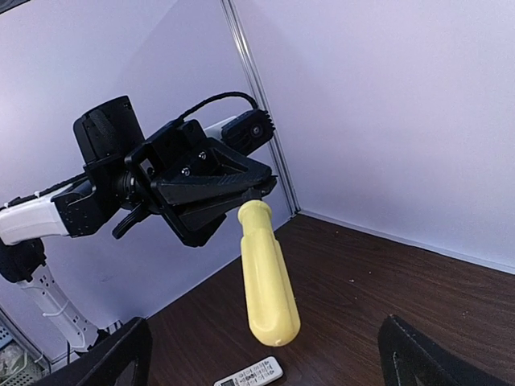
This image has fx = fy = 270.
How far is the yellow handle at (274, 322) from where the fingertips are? about 0.012 meters
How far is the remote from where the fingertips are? about 0.437 meters
